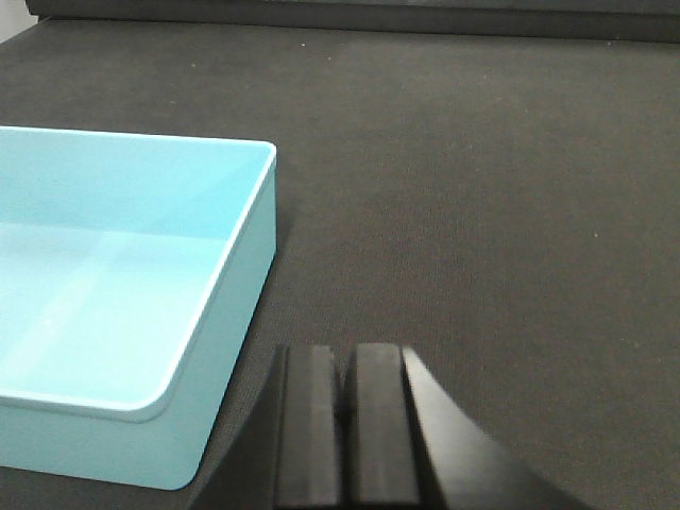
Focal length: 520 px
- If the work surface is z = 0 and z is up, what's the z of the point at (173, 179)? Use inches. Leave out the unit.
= 2.6
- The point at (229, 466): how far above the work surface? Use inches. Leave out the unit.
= 9.1
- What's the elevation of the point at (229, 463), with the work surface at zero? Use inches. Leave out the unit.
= 9.1
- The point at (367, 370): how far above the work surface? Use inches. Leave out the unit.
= 8.9
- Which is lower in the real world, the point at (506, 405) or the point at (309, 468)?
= point at (506, 405)
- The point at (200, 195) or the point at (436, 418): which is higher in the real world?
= point at (436, 418)
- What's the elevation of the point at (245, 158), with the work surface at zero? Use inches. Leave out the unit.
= 3.5
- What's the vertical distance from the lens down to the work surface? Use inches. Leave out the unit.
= 12.1
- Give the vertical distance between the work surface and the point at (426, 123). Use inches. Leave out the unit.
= 0.0
